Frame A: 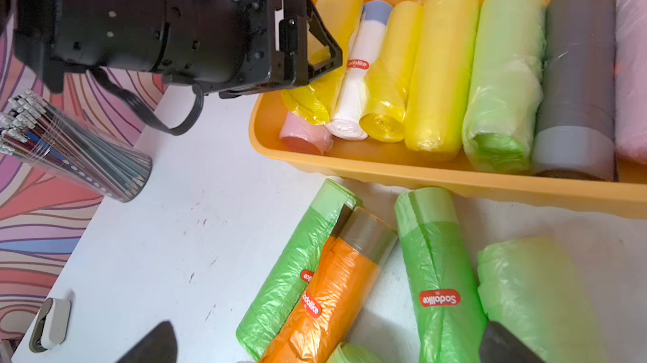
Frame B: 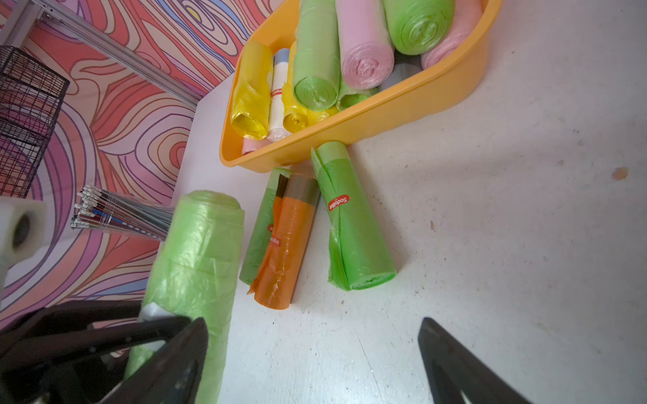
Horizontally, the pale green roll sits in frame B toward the left.
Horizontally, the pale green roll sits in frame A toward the right.
